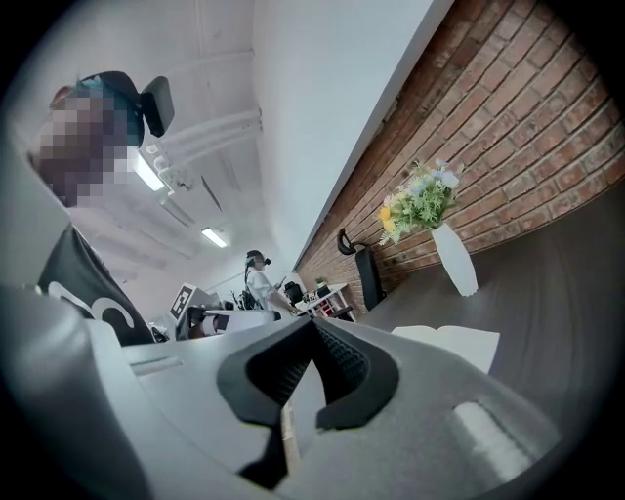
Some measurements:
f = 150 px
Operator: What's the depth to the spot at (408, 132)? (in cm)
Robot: Roughly 42.1 cm.
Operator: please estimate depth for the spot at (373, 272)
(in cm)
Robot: About 68.8 cm from the camera.
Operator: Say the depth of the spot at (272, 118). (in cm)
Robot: Depth: 103.1 cm.
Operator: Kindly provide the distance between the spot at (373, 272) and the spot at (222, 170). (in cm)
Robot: roughly 248.6 cm
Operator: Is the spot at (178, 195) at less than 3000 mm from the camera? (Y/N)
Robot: Y
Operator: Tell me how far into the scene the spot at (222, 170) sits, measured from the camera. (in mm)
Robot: 1941 mm or so.
